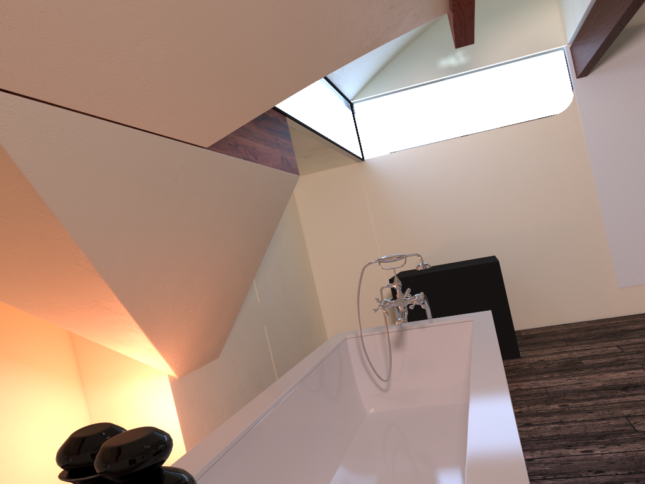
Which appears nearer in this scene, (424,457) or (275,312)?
(424,457)

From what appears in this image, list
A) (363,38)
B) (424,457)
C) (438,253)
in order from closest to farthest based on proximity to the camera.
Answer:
(424,457) < (363,38) < (438,253)

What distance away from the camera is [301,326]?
5172mm

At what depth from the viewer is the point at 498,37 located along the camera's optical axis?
5270 mm

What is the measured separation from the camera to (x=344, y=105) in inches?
218

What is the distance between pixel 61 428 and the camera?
9.58 ft

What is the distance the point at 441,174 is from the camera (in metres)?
5.44

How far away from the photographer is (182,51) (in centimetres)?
154

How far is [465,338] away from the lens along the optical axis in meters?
2.63

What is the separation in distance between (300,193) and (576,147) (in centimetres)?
268

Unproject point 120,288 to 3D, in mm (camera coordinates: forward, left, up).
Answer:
(2039, 737, -90)

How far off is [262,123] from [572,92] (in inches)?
141

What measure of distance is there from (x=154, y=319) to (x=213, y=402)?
3.68ft

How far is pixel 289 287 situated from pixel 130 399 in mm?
2227

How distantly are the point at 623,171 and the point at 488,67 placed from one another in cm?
157

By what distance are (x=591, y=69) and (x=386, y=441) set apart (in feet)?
13.5

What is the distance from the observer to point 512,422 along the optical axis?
1199 mm

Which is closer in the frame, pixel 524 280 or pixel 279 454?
pixel 279 454

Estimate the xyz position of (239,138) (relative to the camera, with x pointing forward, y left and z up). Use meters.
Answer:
(2.49, 0.37, 0.56)

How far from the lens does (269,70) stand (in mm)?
1978

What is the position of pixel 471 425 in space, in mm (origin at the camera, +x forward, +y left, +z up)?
(1229, -328, -354)

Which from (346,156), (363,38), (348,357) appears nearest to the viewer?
(363,38)
